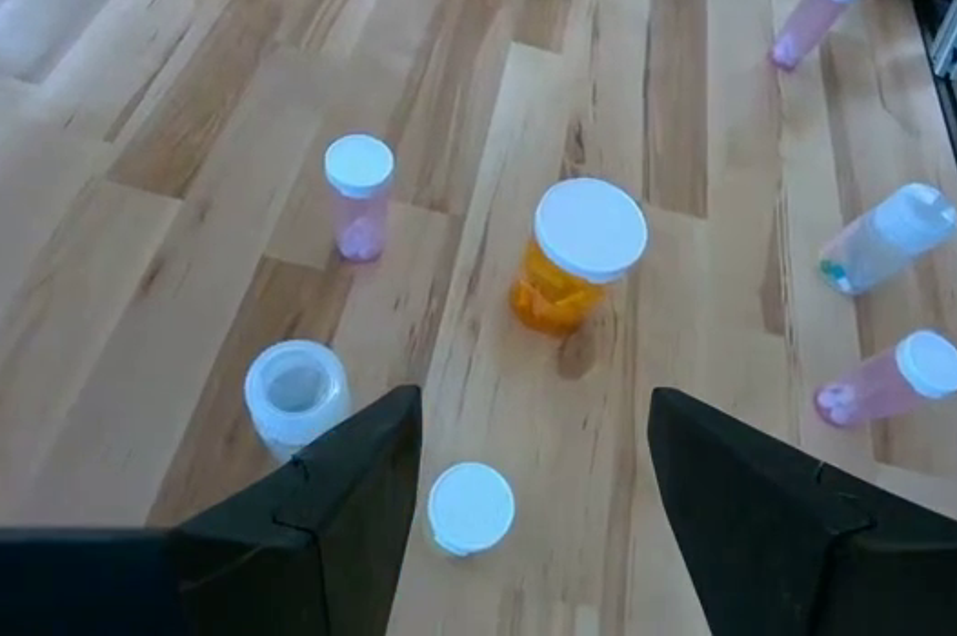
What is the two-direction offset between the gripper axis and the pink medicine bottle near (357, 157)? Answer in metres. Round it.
It's 0.06 m left and 0.03 m up.
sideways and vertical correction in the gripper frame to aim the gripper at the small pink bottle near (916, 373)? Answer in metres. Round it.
It's 0.16 m right and 0.05 m down.
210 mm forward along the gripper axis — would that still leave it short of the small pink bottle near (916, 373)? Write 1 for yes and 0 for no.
0
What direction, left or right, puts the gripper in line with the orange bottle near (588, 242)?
For the orange bottle near (588, 242), it's right.
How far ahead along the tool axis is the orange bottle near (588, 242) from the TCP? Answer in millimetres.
The orange bottle near (588, 242) is 127 mm ahead.
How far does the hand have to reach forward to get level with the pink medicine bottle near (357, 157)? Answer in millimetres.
Around 141 mm forward.
